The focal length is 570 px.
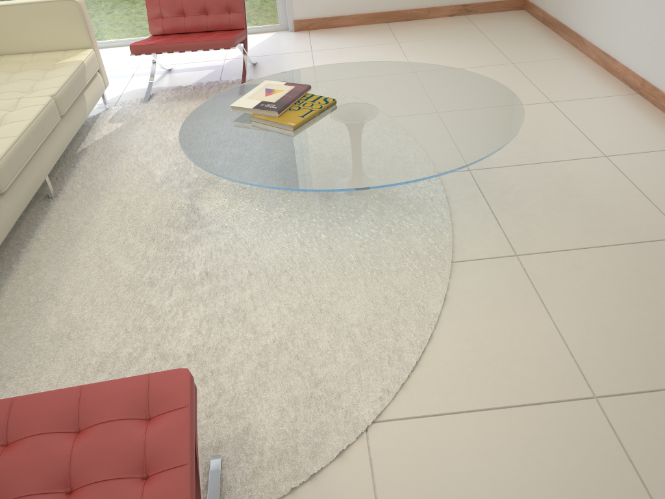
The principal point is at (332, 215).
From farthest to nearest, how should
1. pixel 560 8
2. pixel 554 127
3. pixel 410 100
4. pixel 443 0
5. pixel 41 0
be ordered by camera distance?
1. pixel 443 0
2. pixel 560 8
3. pixel 41 0
4. pixel 554 127
5. pixel 410 100

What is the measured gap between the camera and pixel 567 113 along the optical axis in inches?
132

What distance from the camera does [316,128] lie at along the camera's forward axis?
2491 mm

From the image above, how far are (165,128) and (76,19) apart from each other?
85 cm

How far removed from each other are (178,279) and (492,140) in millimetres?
1374

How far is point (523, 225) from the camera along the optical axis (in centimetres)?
248

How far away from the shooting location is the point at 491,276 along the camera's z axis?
2.22m

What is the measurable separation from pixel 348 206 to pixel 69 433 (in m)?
1.61

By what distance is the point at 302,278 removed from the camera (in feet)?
7.47

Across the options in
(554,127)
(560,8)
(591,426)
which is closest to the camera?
(591,426)

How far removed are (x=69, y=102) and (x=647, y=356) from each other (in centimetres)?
296

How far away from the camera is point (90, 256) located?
8.21 ft

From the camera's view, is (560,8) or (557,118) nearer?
(557,118)

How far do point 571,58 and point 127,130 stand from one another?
3055 mm

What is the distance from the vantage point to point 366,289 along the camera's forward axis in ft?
7.21

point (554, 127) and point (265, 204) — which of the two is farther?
point (554, 127)

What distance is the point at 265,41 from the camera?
4923 mm

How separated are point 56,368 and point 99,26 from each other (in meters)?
3.89

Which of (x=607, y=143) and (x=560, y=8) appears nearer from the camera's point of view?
(x=607, y=143)

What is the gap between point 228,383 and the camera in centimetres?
187

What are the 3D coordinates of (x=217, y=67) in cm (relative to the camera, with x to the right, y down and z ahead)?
(-89, -114, 445)

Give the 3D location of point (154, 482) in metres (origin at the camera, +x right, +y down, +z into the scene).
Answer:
(-0.38, 0.57, 1.23)

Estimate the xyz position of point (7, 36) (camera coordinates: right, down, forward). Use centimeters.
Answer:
(-200, -110, 354)
